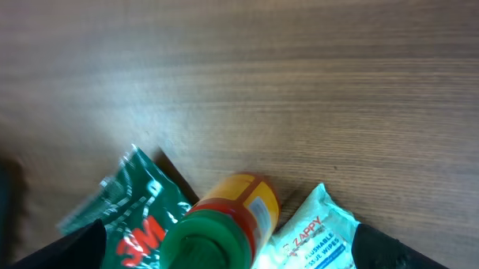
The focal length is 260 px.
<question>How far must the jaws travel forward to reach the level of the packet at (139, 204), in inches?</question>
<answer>The along-axis distance from the fingertips to the packet at (139, 204) works out to 5.8 in.</answer>
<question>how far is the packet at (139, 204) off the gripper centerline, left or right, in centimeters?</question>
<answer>The lateral move that lines the hand up with the packet at (139, 204) is 9.6 cm left.</answer>
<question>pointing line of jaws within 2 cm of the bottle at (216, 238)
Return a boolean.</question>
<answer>false</answer>
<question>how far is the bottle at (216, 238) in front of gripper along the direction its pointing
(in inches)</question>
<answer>The approach-axis offset between the TCP and the bottle at (216, 238) is 1.3 in.</answer>
